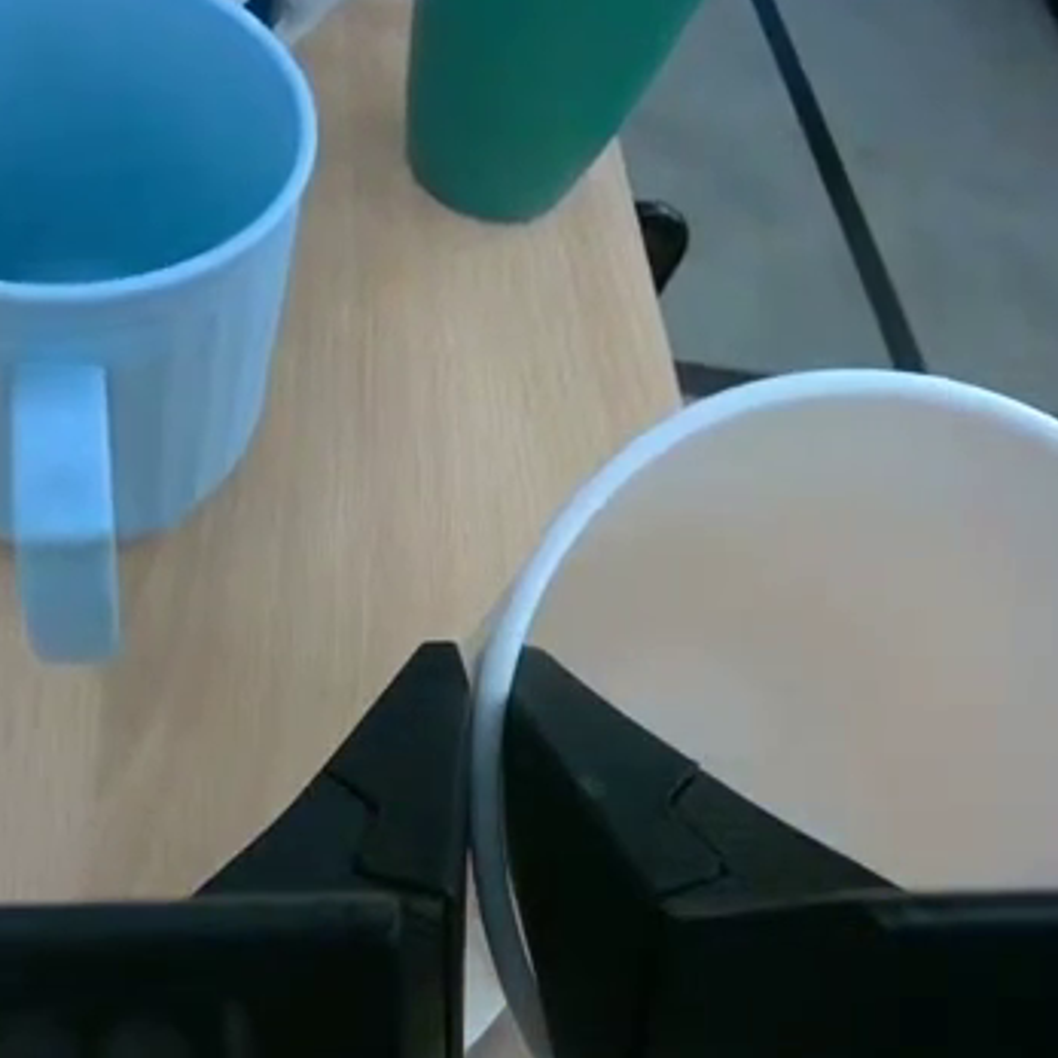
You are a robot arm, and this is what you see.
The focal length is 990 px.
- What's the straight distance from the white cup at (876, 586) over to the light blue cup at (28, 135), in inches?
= 6.8
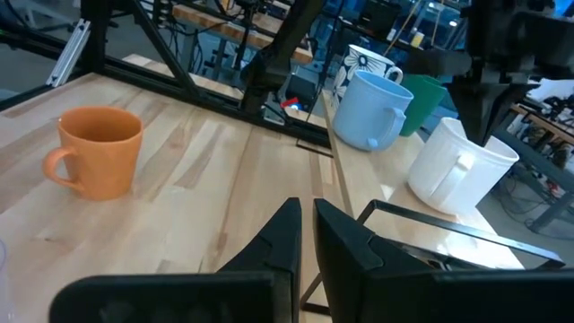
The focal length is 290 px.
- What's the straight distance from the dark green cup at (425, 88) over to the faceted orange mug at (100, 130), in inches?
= 19.1
